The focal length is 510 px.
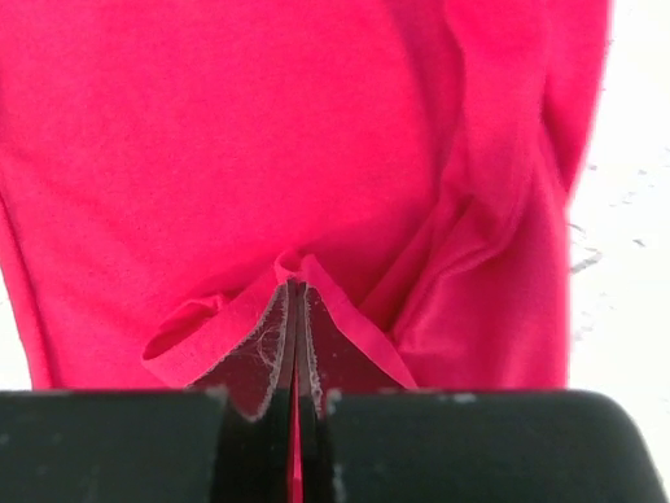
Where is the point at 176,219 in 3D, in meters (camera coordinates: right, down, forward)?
(-0.059, -0.012, 0.185)

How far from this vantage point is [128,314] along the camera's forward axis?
0.19 meters

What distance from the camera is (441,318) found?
0.18 metres

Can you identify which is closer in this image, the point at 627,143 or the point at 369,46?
the point at 369,46

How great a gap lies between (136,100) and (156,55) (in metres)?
0.02

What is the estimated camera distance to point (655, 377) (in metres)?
0.22

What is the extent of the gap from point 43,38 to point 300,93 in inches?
3.64

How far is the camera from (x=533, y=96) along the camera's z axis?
0.17m

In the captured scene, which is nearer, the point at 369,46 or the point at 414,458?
the point at 414,458

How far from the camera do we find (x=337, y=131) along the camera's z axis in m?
0.18

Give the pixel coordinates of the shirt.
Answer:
(241, 99)

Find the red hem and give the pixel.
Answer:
(296, 269)

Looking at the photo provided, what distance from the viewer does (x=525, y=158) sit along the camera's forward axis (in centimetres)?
17.5

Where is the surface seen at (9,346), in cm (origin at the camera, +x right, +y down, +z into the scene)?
(-12.6, 3.7, 19.0)

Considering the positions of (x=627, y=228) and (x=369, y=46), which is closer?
(x=369, y=46)

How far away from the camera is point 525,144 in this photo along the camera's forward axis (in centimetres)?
17.5

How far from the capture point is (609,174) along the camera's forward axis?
20.3 centimetres

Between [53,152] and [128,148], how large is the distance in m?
0.03

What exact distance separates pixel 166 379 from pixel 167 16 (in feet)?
0.41
